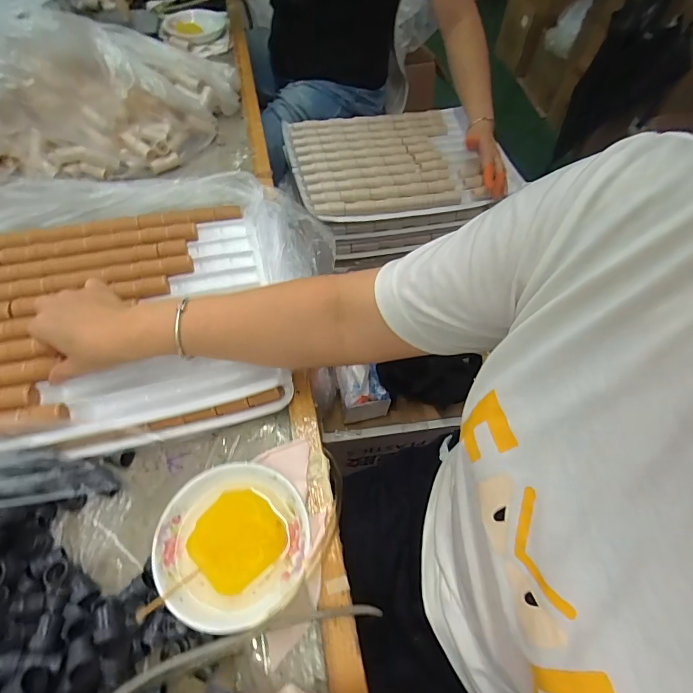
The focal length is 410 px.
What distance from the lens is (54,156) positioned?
2.094 ft

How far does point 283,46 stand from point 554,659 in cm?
129.5

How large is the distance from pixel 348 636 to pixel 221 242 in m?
0.474

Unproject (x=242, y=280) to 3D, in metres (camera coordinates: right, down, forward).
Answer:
(-0.132, -0.084, 0.530)

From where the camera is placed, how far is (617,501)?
0.646ft

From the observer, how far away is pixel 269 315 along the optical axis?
1.251 ft

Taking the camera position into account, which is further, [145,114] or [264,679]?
[145,114]

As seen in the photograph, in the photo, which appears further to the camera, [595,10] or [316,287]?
[595,10]

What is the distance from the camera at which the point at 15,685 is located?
0.290m

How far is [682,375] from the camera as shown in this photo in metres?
0.180

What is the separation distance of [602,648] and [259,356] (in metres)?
0.318

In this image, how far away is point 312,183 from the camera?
79.8 cm

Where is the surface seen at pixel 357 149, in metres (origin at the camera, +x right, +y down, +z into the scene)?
(0.023, -0.405, 0.856)

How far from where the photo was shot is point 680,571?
17.5cm

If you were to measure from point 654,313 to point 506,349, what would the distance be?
7.8 cm

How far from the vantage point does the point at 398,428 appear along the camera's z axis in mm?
853

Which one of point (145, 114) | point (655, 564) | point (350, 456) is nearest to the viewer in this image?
point (655, 564)

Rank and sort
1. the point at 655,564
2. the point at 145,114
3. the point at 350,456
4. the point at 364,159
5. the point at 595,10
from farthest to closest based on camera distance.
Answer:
the point at 595,10
the point at 350,456
the point at 364,159
the point at 145,114
the point at 655,564

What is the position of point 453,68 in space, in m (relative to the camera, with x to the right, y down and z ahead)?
(0.284, -0.735, 1.097)

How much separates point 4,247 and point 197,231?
0.236 metres

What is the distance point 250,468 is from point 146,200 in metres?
0.400

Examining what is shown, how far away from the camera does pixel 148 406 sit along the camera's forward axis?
0.426 metres

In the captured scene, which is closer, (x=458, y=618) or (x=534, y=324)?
(x=534, y=324)
